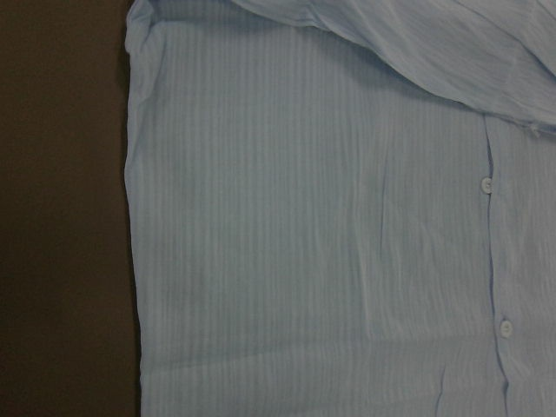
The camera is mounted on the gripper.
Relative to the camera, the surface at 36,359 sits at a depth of 22.3 centimetres.
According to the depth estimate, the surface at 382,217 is 29.0 centimetres from the camera.
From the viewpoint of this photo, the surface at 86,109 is 24.0 centimetres away.
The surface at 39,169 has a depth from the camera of 23.1 centimetres.
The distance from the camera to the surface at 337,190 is 27.9 centimetres.
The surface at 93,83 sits 24.2 centimetres from the camera.
